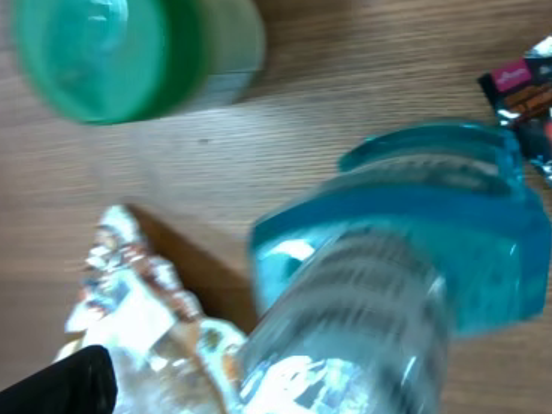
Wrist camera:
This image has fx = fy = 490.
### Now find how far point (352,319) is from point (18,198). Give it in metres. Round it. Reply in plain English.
0.31 m

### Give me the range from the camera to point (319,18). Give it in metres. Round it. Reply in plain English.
Depth: 0.23 m.

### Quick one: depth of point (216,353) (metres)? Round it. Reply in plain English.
The depth is 0.27 m.

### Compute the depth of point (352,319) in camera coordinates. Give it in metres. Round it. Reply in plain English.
Roughly 0.08 m from the viewpoint.

